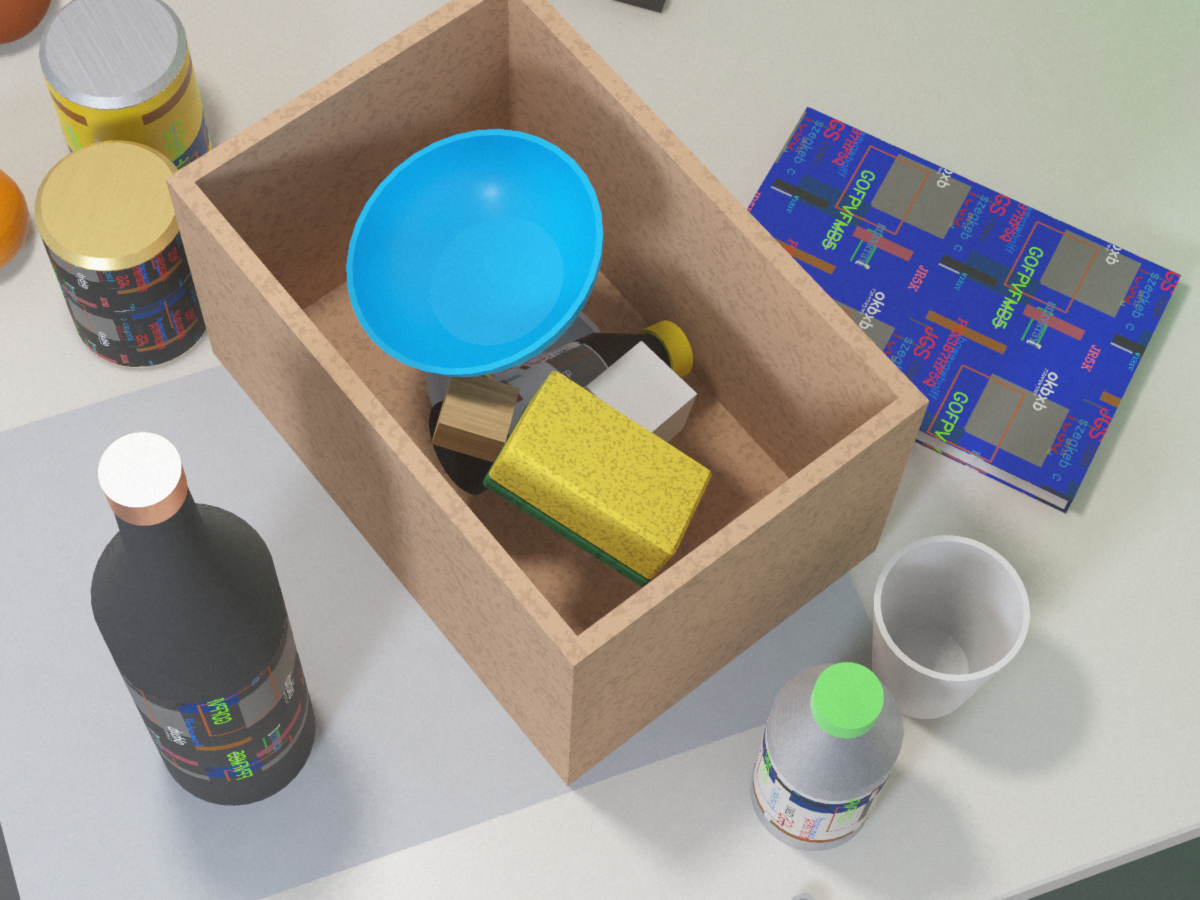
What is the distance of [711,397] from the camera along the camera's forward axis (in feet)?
3.840

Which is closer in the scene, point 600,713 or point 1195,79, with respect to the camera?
point 600,713

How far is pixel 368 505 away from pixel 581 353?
127 millimetres

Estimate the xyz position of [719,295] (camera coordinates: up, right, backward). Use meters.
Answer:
(0.075, 0.058, -1.085)

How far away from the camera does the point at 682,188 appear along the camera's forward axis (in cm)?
104.6

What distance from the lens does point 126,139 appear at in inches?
44.92

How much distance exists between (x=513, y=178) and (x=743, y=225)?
116 mm

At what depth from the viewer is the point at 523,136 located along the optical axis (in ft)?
3.410

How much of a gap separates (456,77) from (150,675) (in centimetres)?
35.8

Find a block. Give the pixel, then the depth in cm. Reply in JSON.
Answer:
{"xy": [475, 416], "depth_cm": 102.4}

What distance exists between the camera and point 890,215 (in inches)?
47.55

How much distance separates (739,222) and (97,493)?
36.3 centimetres

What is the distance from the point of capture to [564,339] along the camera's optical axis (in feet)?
3.831

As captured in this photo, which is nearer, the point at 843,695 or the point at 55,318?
the point at 843,695

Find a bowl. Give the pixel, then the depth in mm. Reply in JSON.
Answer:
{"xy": [475, 253], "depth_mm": 1065}

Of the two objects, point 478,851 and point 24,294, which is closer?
point 478,851

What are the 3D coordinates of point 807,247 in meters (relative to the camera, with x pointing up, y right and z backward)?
(0.108, 0.111, -1.198)

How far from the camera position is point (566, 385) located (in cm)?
101.4

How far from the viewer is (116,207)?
1.086 m
